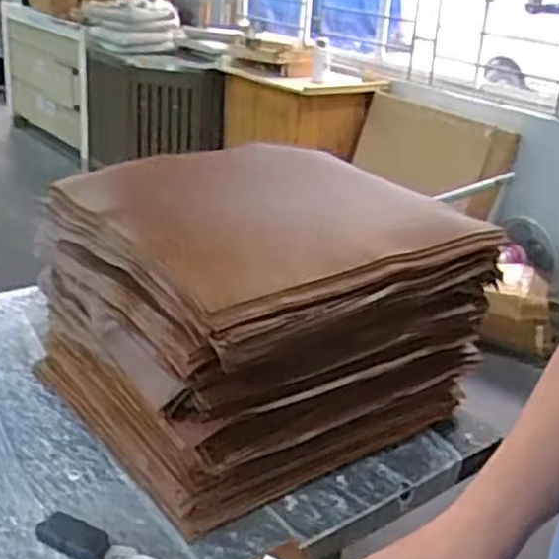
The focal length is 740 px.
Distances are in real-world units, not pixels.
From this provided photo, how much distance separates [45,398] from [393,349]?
2.219 feet

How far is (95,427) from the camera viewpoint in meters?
1.327

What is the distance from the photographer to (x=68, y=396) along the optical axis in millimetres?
1413

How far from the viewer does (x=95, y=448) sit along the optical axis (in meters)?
1.303

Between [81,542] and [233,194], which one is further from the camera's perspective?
[233,194]

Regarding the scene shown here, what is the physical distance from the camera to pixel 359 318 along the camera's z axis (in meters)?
1.130

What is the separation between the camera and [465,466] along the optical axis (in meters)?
1.343

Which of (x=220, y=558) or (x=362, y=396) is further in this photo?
(x=362, y=396)

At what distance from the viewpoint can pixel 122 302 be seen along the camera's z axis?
1141 mm

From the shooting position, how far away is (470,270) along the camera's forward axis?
122.6 cm

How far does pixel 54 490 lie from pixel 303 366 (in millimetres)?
454

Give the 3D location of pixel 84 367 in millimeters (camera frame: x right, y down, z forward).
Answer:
(-358, 161, 1399)

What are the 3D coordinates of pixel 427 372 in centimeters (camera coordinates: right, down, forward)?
(25.9, 16.2, 129.2)

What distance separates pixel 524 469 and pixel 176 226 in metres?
0.866

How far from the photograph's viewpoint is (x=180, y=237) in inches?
45.80

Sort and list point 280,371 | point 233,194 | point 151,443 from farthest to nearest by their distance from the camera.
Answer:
point 233,194 → point 151,443 → point 280,371

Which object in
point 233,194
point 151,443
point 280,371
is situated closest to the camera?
point 280,371

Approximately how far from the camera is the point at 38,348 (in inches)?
63.25

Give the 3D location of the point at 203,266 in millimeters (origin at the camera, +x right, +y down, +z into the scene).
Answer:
(-109, -19, 1088)

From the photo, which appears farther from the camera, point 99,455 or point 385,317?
point 99,455

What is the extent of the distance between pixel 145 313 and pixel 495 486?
74.7 centimetres

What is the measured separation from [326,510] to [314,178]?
61.0 cm

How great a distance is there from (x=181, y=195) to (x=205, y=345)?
0.432m
